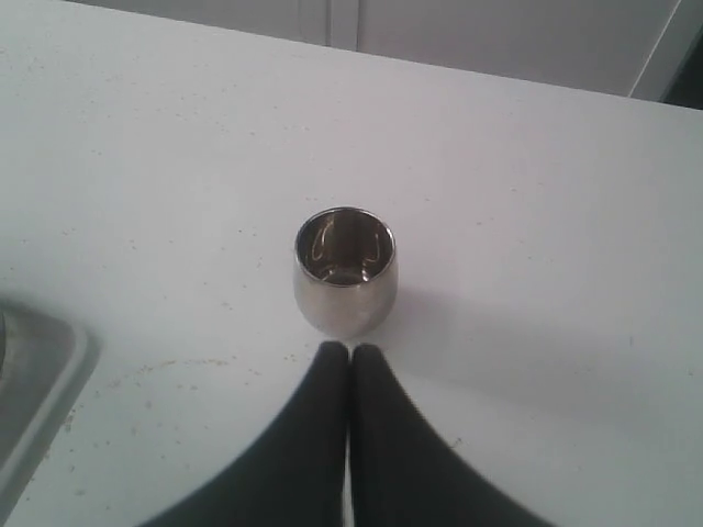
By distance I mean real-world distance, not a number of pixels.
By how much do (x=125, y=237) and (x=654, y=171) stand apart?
0.493 metres

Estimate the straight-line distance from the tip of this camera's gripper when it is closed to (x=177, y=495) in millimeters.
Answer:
263

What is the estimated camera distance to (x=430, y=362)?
0.390 meters

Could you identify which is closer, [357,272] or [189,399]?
[189,399]

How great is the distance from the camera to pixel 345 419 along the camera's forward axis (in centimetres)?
9.2

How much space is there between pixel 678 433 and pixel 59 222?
499mm

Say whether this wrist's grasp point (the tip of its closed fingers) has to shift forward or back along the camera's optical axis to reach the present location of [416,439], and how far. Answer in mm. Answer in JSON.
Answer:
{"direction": "back", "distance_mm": 40}

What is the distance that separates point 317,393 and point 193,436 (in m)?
0.295

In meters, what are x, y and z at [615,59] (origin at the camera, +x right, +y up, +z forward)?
(0.493, 0.335, 1.015)

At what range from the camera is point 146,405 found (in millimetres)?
365

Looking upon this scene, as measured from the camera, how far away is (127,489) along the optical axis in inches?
13.05

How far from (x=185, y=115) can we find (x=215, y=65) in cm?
9.8

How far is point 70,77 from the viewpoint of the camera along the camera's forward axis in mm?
609

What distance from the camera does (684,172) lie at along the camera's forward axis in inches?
20.83

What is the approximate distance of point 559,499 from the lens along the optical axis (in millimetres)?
333

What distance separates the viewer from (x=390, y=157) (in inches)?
21.04

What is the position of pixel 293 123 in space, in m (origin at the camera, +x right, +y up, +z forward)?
(-0.059, 0.122, 0.566)

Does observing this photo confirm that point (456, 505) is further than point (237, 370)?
No

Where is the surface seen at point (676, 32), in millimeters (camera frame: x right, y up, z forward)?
(562, 359, 940)

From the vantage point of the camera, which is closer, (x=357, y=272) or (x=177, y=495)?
(x=177, y=495)

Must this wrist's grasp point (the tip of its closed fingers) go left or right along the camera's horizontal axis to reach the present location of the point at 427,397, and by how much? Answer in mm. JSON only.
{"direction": "right", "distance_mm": 54}

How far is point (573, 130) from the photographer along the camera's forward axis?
1.865 feet

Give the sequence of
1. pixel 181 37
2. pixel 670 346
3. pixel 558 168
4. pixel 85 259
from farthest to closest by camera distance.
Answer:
pixel 181 37 > pixel 558 168 > pixel 85 259 > pixel 670 346

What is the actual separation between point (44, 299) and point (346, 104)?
0.345 m

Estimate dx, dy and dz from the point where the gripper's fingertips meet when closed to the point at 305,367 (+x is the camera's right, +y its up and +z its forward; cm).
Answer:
(-3.1, -5.9, 26.6)

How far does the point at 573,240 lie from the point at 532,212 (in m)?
0.044

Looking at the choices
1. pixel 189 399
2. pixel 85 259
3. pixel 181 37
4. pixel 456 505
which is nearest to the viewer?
pixel 456 505
